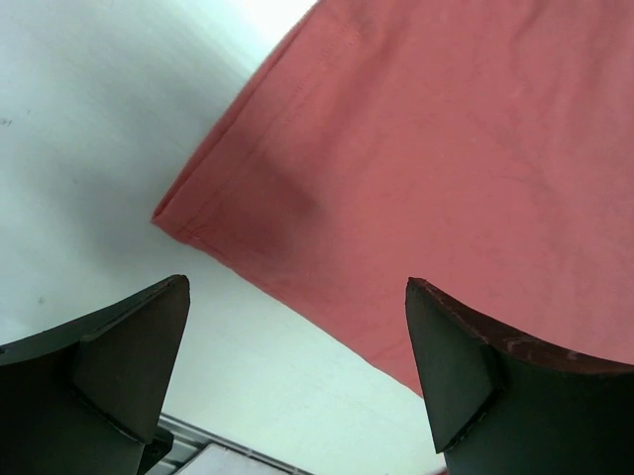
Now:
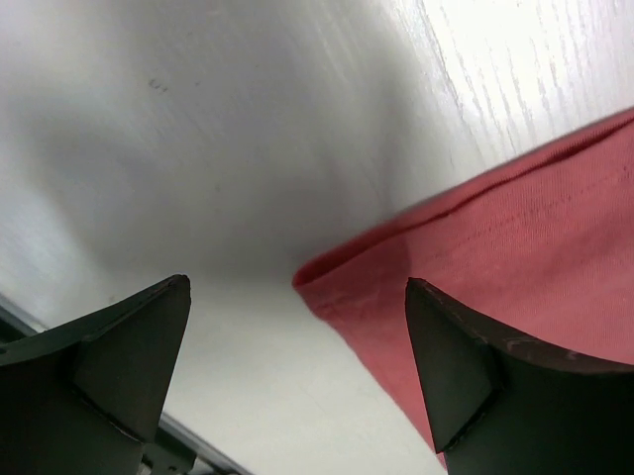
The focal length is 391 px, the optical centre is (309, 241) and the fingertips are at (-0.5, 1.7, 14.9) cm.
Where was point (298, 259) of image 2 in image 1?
[152, 202]
